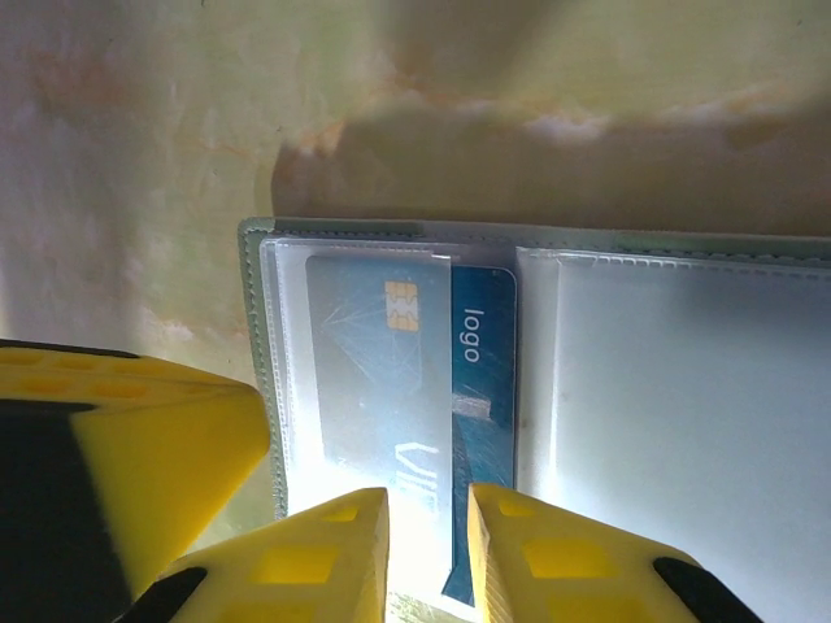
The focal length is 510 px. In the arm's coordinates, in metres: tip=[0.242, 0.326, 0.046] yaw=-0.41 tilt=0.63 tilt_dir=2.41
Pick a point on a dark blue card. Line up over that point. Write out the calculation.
Dark blue card: at (483, 375)
Where the gripper would land: (490, 453)
Offset right in the picture ≈ -0.002 m
Offset up in the picture ≈ 0.018 m
Picture right, in the arm's axes = (cos(yaw), sin(yaw)) = (cos(-0.41), sin(-0.41)) = (0.917, -0.399)
Picture up, in the arm's axes = (-sin(yaw), cos(yaw)) = (0.399, 0.917)
Move = offset right × picture right + offset up × picture up = -0.002 × (0.917, -0.399) + 0.018 × (0.399, 0.917) = (0.005, 0.017) m
Target = tip + move = (0.242, 0.326) + (0.005, 0.017) = (0.247, 0.343) m
Distance to move = √(0.005² + 0.017²) = 0.018 m
Lined up to begin with (within 0.02 m)? 0.018 < 0.02, so yes
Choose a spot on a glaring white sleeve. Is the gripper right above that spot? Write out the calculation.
Glaring white sleeve: at (675, 414)
Where the gripper would land: (490, 453)
Offset right in the picture ≈ 0.036 m
Offset up in the picture ≈ 0.018 m
Picture right, in the arm's axes = (cos(yaw), sin(yaw)) = (cos(-0.41), sin(-0.41)) = (0.917, -0.399)
Picture up, in the arm's axes = (-sin(yaw), cos(yaw)) = (0.399, 0.917)
Move = offset right × picture right + offset up × picture up = 0.036 × (0.917, -0.399) + 0.018 × (0.399, 0.917) = (0.040, 0.002) m
Target = tip + move = (0.242, 0.326) + (0.040, 0.002) = (0.282, 0.328) m
Distance to move = √(0.040² + 0.002²) = 0.040 m
Lined up (within 0.02 m)? 0.040 ≥ 0.02, so no
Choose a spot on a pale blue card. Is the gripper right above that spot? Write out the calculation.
Pale blue card: at (383, 375)
Where the gripper would land: (490, 453)
Offset right in the picture ≈ -0.028 m
Offset up in the picture ≈ 0.013 m
Picture right, in the arm's axes = (cos(yaw), sin(yaw)) = (cos(-0.41), sin(-0.41)) = (0.917, -0.399)
Picture up, in the arm's axes = (-sin(yaw), cos(yaw)) = (0.399, 0.917)
Move = offset right × picture right + offset up × picture up = -0.028 × (0.917, -0.399) + 0.013 × (0.399, 0.917) = (-0.020, 0.023) m
Target = tip + move = (0.242, 0.326) + (-0.020, 0.023) = (0.222, 0.349) m
Distance to move = √((-0.020)² + 0.023²) = 0.030 m
Lined up (within 0.02 m)? 0.030 ≥ 0.02, so no
